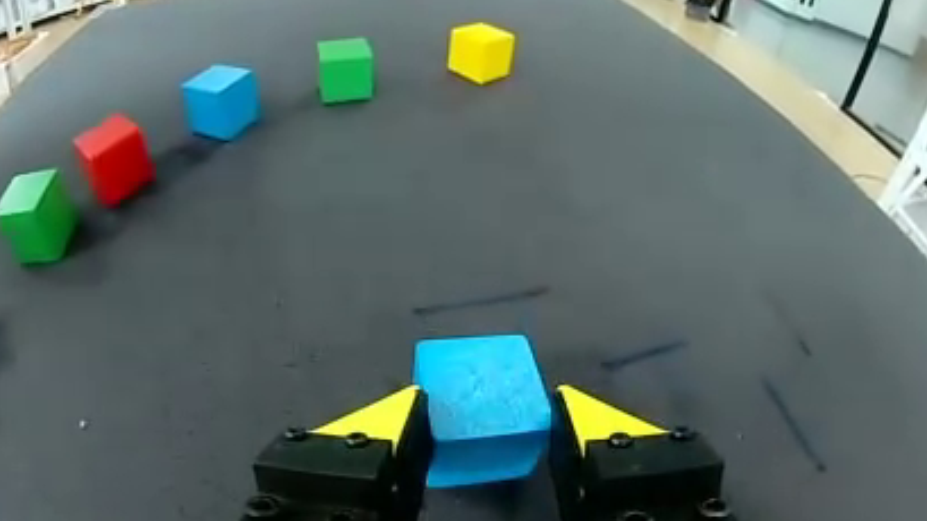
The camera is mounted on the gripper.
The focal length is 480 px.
Q1. If the box drawn around the yellow cube at pixel (483,53) is expanded until it covers the small blue cube at pixel (223,98) too, which vertical edge of the box stays where it was, the right or left one?
A: right
B: left
A1. A: right

Q2. To close the gap between the small blue cube at pixel (223,98) and the yellow cube at pixel (483,53) by moving only the yellow cube at pixel (483,53), which way should the arm slide it in the image, right or left?
A: right
B: left
A2. B: left

Q3. Within the frame, could more equal-width items be lined up side by side to the left of the red cube at pixel (112,150) than to its right?
A: no
B: yes
A3. A: no

Q4. If the hand sits mid-frame, which side of it, left or right, has less room to spare because of the red cube at pixel (112,150)?
A: right
B: left
A4. B: left

Q5. Someone ordered these by distance from the lens, farthest first: the yellow cube at pixel (483,53), then the red cube at pixel (112,150). Is that correct or wrong?
A: correct
B: wrong
A5. A: correct

